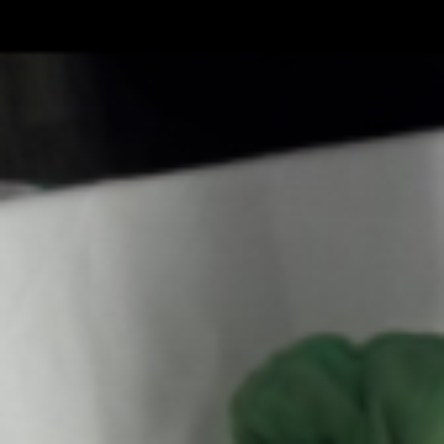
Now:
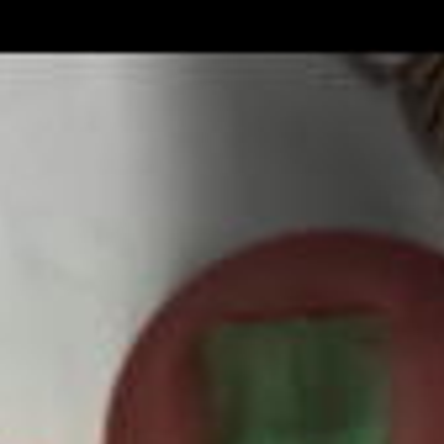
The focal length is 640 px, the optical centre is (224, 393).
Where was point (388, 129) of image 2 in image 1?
out of view
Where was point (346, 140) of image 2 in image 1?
out of view
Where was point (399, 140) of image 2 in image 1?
out of view
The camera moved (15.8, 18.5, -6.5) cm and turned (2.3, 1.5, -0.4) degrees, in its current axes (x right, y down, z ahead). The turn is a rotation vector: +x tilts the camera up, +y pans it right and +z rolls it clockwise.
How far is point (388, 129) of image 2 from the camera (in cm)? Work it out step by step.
In image 1: out of view, so can't triangulate
Depth by eye ≈ 28.0 cm
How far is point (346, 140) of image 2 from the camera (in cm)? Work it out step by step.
In image 1: out of view, so can't triangulate
Depth by eye ≈ 28.1 cm
